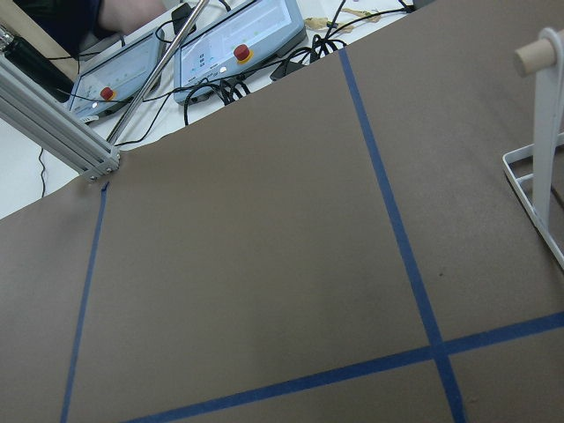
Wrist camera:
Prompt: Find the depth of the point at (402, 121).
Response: 16.9 inches

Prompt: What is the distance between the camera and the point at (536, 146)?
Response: 9.7 inches

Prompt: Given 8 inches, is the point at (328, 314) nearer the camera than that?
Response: no

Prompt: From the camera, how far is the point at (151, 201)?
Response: 22.0 inches

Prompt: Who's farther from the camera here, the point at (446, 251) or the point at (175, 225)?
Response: the point at (175, 225)

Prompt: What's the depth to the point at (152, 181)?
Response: 22.8 inches

